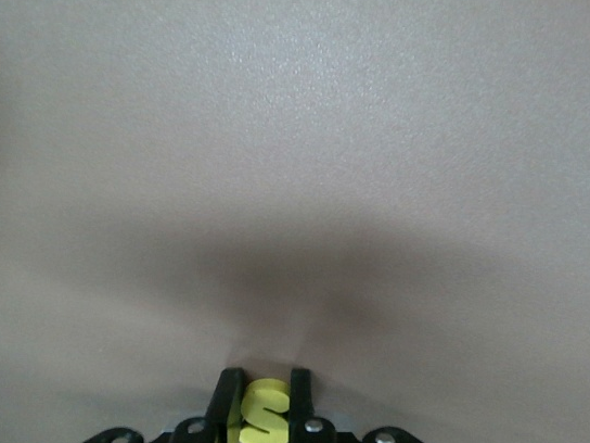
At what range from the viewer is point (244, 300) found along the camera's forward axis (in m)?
0.150

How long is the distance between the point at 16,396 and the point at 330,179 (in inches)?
5.75

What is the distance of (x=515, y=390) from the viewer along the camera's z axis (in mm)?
152

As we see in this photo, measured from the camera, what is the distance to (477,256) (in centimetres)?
14.5

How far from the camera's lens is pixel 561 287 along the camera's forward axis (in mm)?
146

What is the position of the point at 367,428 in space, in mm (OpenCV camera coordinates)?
(27, 78, 156)

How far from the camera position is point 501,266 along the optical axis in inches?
5.72

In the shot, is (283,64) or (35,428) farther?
(35,428)

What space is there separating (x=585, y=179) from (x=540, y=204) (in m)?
0.016

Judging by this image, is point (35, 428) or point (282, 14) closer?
point (282, 14)

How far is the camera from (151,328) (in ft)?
0.500

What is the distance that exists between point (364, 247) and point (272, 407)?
0.069 m

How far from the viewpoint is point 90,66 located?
0.459 ft

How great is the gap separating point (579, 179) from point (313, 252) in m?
0.092

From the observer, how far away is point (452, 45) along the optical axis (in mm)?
136

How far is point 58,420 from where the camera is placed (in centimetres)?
15.9

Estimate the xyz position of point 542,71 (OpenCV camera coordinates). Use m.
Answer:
(0.079, -0.048, 0.136)

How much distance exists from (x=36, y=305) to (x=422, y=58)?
16.1 cm

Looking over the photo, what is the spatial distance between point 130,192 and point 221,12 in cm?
6.7

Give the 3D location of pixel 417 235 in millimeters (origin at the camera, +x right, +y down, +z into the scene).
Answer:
(42, 5, 145)
